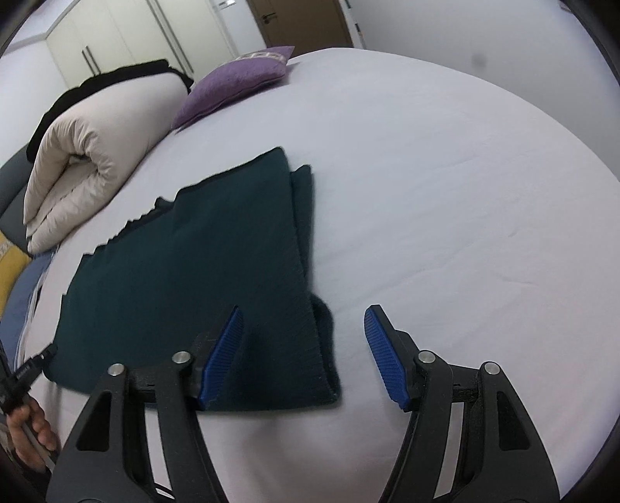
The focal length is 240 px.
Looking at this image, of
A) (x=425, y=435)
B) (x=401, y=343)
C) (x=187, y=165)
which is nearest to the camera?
(x=425, y=435)

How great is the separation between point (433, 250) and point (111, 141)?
2.532 ft

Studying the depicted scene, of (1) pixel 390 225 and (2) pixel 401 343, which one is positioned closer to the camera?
(2) pixel 401 343

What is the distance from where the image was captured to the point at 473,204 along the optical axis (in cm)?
14.6

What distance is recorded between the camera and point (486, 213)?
0.138 m

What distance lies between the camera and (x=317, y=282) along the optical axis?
158 millimetres

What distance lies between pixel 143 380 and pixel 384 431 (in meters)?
0.114

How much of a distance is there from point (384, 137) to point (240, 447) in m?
0.294

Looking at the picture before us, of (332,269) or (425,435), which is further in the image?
(332,269)

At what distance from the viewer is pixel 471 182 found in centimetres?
15.6

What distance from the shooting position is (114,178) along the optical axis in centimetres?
49.5

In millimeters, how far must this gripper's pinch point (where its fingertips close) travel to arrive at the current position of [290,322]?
13

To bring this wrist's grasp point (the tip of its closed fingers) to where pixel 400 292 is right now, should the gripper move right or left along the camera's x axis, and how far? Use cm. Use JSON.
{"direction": "right", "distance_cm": 5.8}

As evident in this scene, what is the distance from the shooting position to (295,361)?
0.402ft

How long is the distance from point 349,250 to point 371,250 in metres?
0.016

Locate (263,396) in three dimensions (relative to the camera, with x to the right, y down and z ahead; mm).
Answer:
(-23, 83, 118)

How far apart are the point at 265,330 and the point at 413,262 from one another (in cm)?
10.3

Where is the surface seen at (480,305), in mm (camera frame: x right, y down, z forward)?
(107, 33, 113)

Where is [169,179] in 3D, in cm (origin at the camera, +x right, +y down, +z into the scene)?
(-23.4, -12.6, 35.7)

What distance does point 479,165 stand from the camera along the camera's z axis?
0.162 meters

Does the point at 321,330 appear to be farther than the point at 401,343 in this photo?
Yes

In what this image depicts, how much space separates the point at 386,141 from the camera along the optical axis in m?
0.216

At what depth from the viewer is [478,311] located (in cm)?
11.2

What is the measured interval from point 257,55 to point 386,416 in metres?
0.853

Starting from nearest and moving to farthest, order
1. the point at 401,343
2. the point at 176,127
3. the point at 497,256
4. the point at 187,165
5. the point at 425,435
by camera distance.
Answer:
the point at 425,435 → the point at 401,343 → the point at 497,256 → the point at 187,165 → the point at 176,127

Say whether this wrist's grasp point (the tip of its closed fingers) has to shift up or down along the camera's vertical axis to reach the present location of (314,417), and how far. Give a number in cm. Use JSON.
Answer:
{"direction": "down", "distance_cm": 5.5}

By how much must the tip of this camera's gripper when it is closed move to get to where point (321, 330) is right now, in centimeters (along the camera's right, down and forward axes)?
(1.0, 1.0, 0.8)
